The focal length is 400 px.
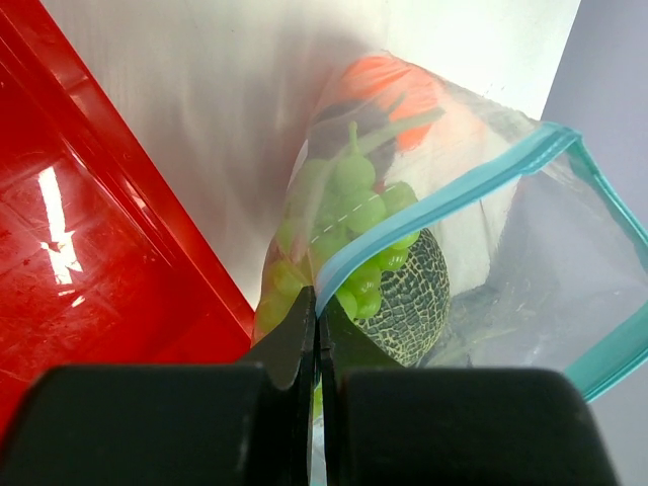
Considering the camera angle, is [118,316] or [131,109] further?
[118,316]

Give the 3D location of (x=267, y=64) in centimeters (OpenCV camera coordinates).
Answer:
(-4.1, -12.8, 27.6)

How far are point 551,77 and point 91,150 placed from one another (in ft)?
1.963

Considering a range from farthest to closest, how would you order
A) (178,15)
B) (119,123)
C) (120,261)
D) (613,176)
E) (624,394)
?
(624,394), (613,176), (120,261), (178,15), (119,123)

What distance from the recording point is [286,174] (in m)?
0.324

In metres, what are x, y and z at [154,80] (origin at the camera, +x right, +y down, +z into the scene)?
(-0.102, -0.099, 0.234)

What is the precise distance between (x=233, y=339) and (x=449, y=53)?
342mm

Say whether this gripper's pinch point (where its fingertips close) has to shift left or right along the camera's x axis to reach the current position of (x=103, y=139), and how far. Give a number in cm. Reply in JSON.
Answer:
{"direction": "left", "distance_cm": 8.9}

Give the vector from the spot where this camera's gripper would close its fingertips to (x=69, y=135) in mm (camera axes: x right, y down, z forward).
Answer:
(-137, -80, 63)

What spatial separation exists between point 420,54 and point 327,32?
0.379 feet

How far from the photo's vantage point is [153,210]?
0.185 metres

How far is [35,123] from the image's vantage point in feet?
0.664

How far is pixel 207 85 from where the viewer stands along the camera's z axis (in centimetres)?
25.5

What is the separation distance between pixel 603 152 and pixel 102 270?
2.273 feet

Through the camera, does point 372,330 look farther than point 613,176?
No

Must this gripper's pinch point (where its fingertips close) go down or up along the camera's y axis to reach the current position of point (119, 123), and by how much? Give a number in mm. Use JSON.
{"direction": "up", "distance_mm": 71}

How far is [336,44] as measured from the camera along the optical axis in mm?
306

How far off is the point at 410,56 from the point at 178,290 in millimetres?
288

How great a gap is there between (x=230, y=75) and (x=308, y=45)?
0.068 m

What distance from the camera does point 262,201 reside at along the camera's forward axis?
1.048ft

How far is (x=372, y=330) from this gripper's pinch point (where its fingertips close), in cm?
6.9

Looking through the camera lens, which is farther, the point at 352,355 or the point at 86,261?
the point at 86,261

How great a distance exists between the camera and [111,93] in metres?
0.223

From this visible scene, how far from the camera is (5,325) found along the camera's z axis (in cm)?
23.0

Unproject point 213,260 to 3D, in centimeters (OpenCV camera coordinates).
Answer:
(-6.2, 0.8, 21.6)

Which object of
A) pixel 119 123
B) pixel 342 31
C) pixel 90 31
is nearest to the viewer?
pixel 119 123

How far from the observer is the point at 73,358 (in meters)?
0.264
